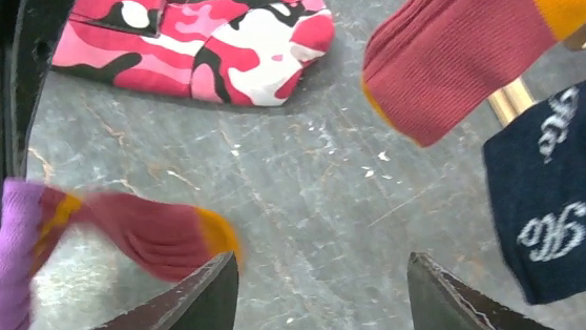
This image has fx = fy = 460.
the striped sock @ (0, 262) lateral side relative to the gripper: Left.
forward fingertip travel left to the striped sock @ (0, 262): 17 millimetres.
